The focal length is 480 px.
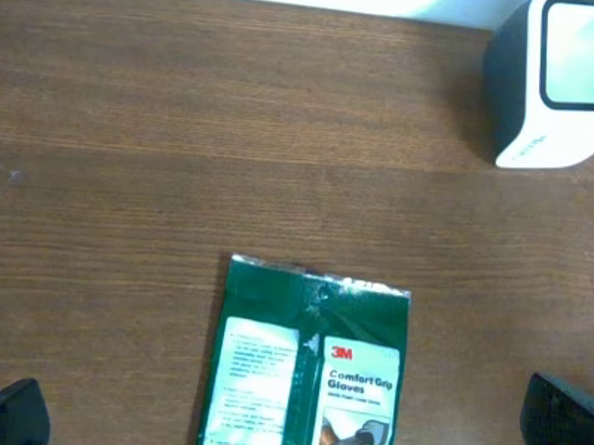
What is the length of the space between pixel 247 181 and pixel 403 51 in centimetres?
19.3

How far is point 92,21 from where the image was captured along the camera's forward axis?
381 mm

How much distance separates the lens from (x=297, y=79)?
407 millimetres

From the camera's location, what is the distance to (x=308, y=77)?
0.41m

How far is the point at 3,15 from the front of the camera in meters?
0.37

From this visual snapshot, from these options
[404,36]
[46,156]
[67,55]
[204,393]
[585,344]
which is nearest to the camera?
[204,393]

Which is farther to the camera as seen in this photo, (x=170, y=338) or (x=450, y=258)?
(x=450, y=258)

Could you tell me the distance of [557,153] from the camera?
0.41m

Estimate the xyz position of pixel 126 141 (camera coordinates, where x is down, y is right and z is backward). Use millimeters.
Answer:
(-61, -128, -360)

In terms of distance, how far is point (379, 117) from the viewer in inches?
16.25

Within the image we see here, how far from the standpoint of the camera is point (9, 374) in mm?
301

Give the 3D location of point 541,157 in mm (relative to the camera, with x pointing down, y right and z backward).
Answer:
(-55, 208, -413)

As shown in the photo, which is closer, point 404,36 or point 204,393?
point 204,393

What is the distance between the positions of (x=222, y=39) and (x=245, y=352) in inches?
9.98

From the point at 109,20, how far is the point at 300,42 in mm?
157

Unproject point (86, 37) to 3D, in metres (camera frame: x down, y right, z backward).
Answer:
(-0.145, -0.165, -0.376)

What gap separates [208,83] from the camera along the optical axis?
0.39m

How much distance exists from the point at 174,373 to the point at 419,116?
289mm

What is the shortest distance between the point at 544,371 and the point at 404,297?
0.13 meters

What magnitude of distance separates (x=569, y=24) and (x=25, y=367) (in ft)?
1.51

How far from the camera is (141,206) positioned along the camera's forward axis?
34.9cm

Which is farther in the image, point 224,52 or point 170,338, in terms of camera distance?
point 224,52

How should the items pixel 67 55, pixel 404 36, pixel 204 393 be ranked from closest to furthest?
pixel 204 393
pixel 67 55
pixel 404 36
